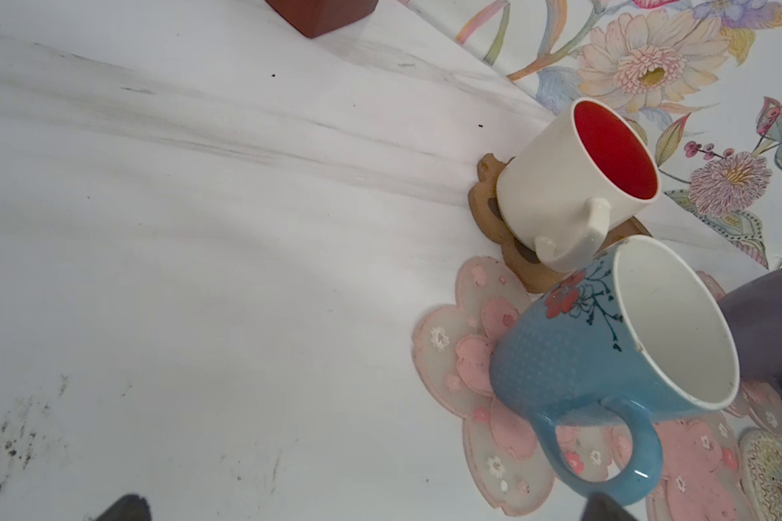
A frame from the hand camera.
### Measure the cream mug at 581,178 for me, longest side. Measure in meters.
It comes to about 0.112 meters.

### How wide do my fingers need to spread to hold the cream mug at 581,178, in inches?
3.0 inches or so.

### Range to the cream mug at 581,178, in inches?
I'd say 11.3 inches.

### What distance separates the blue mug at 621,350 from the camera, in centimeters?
I'd estimate 19.3 centimeters.

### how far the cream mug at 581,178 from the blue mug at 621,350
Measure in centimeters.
My estimate is 13.1 centimeters.

